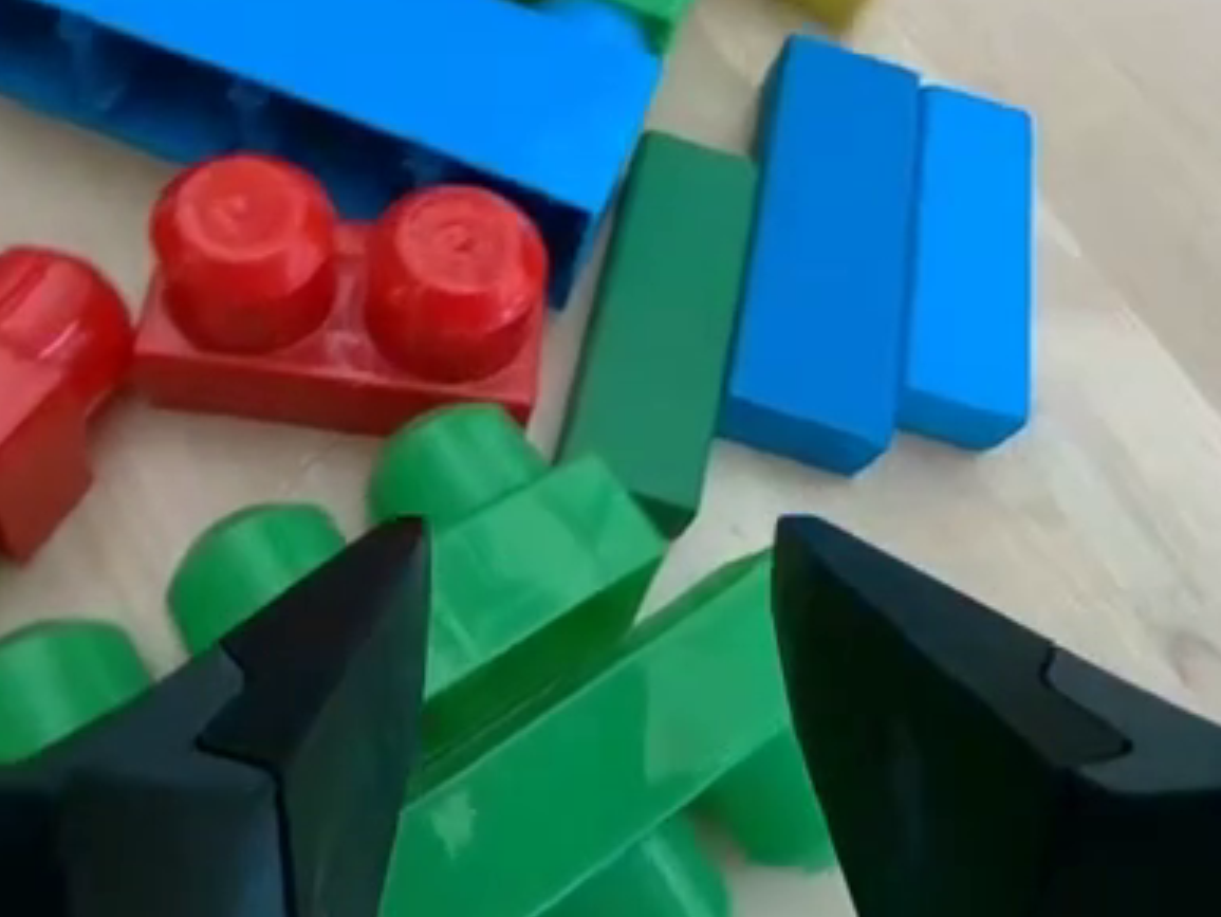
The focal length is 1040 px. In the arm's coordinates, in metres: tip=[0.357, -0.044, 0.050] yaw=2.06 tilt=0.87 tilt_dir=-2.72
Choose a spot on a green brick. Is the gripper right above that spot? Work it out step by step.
Green brick: at (543, 705)
Where the gripper would land: (570, 631)
Gap right in the image: about -0.003 m
Gap up in the image: about -0.008 m
Image right, in the arm's axes = (cos(yaw), sin(yaw)) = (cos(2.06), sin(2.06)) = (-0.470, 0.883)
Image up, in the arm's axes = (-sin(yaw), cos(yaw)) = (-0.883, -0.470)
Move = gap right * image right + gap up * image up = -0.003 * (-0.470, 0.883) + (-0.008) * (-0.883, -0.470) = (0.008, 0.001) m
Target = tip + move = (0.357, -0.044) + (0.008, 0.001) = (0.365, -0.043) m
Distance to move = sqrt(0.008^2 + 0.001^2) = 0.008 m
Lined up (within 0.02 m)? 0.008 < 0.02, so yes
